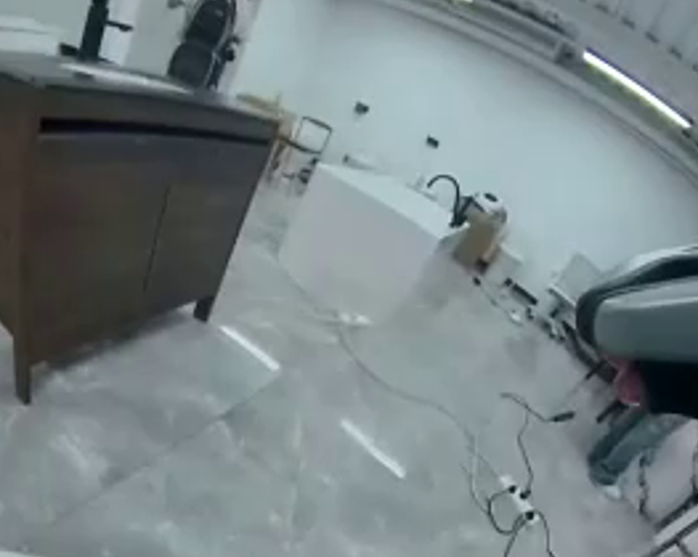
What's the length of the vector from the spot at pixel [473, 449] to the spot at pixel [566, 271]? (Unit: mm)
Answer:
~3122 millimetres
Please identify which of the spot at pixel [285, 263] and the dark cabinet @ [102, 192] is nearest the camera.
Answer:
the dark cabinet @ [102, 192]
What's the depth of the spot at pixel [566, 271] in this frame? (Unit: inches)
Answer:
~163.0 inches
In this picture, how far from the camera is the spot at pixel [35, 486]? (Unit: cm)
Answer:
~59.6 centimetres
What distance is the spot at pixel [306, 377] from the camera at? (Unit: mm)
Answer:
~1452 millimetres
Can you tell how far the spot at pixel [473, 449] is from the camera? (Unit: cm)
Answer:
~163.0 centimetres
